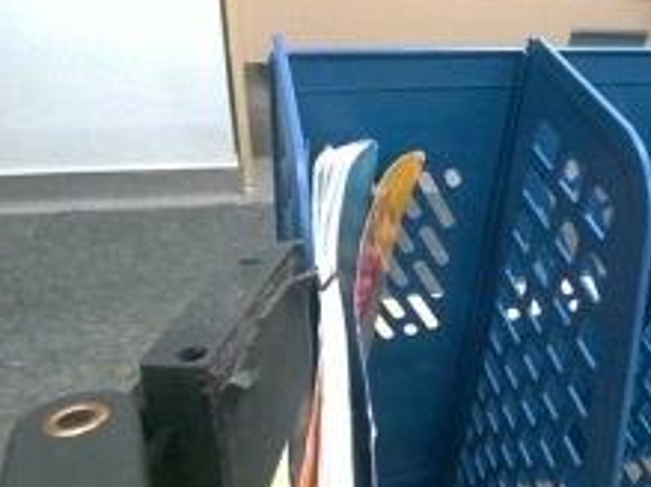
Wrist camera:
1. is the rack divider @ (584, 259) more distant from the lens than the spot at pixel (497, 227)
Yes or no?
no
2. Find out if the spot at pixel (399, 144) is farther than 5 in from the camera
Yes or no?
yes
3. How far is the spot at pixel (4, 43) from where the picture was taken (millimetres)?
1432 mm
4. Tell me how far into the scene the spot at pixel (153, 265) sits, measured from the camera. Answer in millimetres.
1496 mm
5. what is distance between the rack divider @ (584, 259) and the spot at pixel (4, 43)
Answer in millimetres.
1496 mm
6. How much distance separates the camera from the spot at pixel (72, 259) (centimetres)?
151.9 cm
